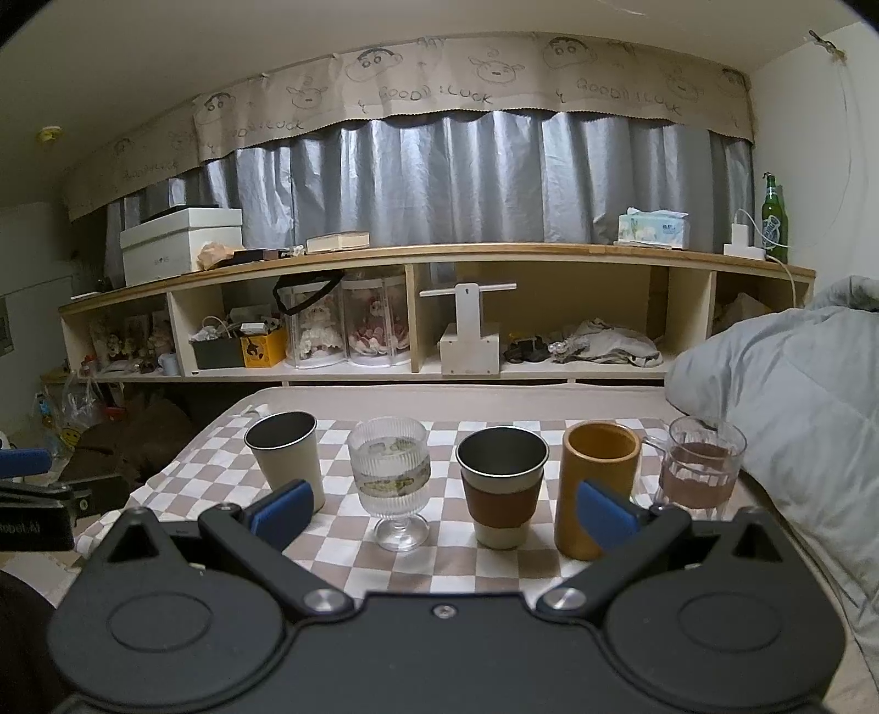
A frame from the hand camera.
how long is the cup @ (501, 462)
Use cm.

11.7

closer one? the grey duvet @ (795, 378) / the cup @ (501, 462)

cup

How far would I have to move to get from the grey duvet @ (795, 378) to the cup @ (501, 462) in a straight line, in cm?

49.2

